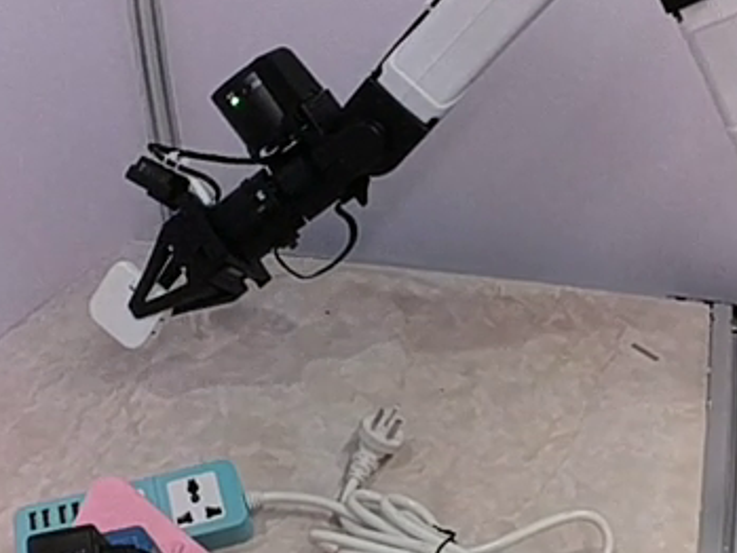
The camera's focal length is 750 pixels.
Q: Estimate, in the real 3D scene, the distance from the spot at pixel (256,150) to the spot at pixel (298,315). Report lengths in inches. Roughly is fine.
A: Best guess: 9 inches.
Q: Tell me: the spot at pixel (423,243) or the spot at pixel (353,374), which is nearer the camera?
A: The spot at pixel (353,374), it seems.
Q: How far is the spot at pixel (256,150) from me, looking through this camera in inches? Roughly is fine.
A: Estimated at 22 inches.
